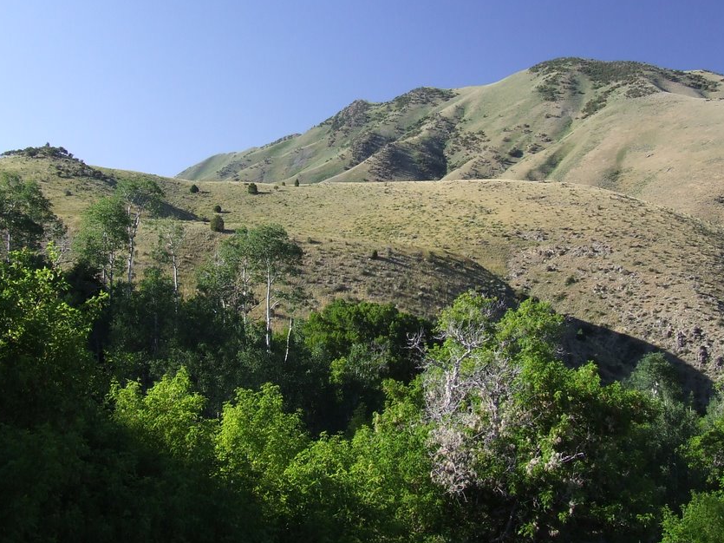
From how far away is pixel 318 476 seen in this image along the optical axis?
12720 millimetres

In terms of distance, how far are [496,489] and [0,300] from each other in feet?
41.1

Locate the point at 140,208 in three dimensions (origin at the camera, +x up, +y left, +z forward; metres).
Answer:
(5.10, 17.97, 48.33)

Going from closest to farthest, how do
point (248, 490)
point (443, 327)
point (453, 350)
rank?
point (248, 490), point (453, 350), point (443, 327)

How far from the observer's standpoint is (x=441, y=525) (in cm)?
1563

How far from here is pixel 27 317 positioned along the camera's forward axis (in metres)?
10.6

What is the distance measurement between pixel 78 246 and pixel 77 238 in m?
0.87

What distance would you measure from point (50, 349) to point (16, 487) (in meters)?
3.96

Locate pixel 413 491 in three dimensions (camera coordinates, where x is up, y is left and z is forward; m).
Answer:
(-5.94, -1.39, 15.90)

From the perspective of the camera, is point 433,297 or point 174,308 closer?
point 174,308

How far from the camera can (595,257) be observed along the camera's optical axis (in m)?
63.5

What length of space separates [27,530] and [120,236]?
35251 mm

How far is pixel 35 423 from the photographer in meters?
9.79

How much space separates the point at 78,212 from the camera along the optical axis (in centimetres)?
6172

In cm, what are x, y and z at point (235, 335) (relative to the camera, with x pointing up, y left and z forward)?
(-346, 686, 3224)

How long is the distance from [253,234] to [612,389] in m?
28.1

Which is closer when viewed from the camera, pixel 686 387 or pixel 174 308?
pixel 174 308

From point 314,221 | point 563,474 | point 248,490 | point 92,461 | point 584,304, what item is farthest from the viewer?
point 314,221

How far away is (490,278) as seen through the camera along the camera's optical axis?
5974 centimetres

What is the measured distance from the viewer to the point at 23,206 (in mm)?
40482

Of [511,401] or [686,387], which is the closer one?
[511,401]

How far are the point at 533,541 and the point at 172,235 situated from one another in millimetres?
44078

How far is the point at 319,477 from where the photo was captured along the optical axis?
500 inches
